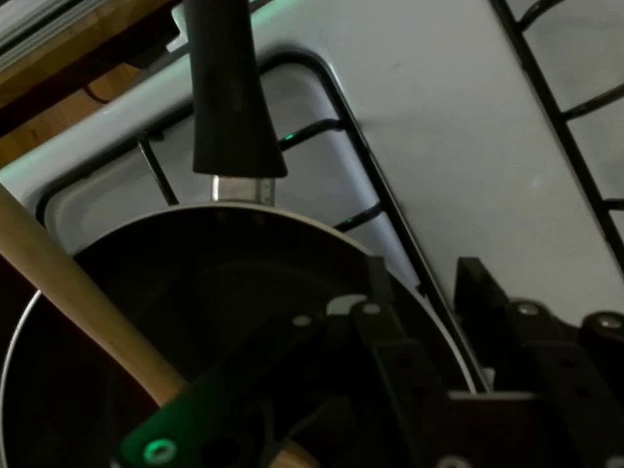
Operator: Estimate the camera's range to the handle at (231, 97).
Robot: 0.224 m
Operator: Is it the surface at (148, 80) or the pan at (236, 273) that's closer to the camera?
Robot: The pan at (236, 273)
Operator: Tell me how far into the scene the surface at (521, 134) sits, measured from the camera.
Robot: 0.274 m
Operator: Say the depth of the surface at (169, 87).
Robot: 0.314 m
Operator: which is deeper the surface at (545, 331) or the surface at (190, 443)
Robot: The surface at (545, 331)
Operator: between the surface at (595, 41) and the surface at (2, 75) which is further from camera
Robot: The surface at (2, 75)
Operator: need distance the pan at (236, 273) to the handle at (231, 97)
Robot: 0.100 m
